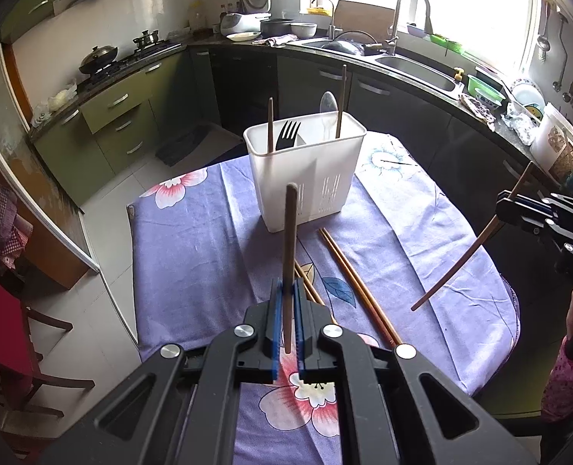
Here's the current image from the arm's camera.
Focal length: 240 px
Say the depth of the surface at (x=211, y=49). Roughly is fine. 108 cm.
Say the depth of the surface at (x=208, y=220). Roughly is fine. 39 cm.
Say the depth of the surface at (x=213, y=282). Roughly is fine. 32 cm.
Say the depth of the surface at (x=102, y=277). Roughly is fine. 106 cm.
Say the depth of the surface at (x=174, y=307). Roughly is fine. 30 cm.
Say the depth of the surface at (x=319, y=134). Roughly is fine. 30 cm.
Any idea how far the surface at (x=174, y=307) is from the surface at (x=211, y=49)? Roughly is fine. 150 cm.
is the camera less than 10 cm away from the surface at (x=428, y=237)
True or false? False.
